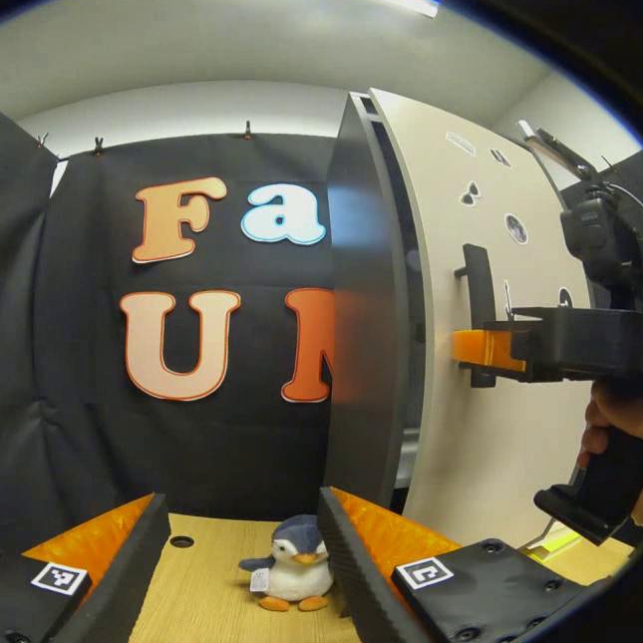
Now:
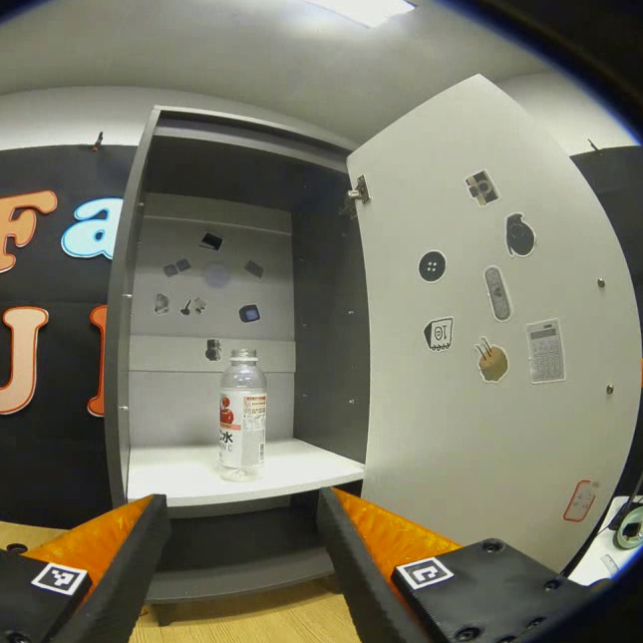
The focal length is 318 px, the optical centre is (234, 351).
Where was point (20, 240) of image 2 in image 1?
[196, 225]
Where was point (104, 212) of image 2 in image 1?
[279, 198]
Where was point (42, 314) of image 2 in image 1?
[234, 298]
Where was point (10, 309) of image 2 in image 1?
[197, 293]
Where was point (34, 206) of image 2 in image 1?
[202, 192]
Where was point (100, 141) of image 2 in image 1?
[249, 129]
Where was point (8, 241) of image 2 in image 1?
[182, 226]
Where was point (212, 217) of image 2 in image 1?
hidden
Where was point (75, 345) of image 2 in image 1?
[269, 329]
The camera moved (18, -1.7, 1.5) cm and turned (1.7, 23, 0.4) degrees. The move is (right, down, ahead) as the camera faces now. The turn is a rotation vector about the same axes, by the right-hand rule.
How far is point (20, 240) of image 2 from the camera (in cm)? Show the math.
Same point in image 1: (196, 225)
Lens distortion: too large to triangulate
Estimated depth ~ 70.0 cm
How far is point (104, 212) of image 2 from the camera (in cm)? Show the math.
Same point in image 1: (279, 198)
Lens distortion: too large to triangulate
Estimated depth ~ 79.4 cm
